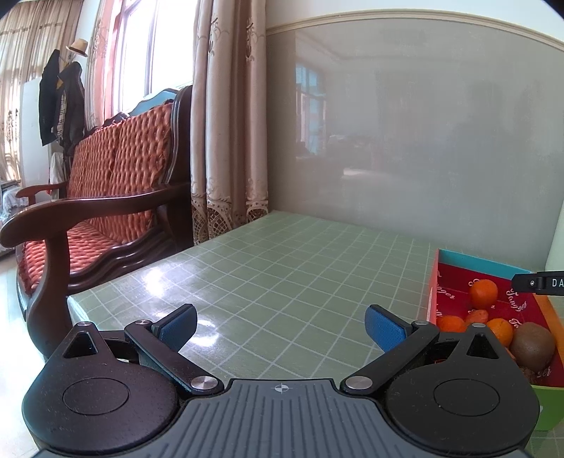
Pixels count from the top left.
Operator: From the viewpoint of this shot, is the orange cushion located at (93, 165) under 200cm away?
Options: Yes | No
Robot: Yes
Operator: nearer the camera? the spot at (434, 260) or the grey wall located at (423, 141)
Options: the spot at (434, 260) | the grey wall located at (423, 141)
Robot: the spot at (434, 260)
Operator: Of the spot at (257, 254) and the spot at (478, 303), which lies nearer to the camera?
Options: the spot at (478, 303) | the spot at (257, 254)
Robot: the spot at (478, 303)
Operator: So how far away from us is the spot at (373, 211) in this picture?
Options: 59.6cm | 20.5cm | 35.0cm
Robot: 59.6cm
Operator: What is the depth value of the spot at (400, 373)?
Options: 6.6cm | 1.5cm | 3.1cm
Robot: 6.6cm
Operator: How far is the grey wall located at (423, 141) to the orange cushion located at (93, 165)?
Options: 319.4cm | 149.0cm
Robot: 149.0cm
Operator: Less than 4.1cm from the camera: is that where the spot at (179, 378) is?
Options: Yes | No
Robot: No
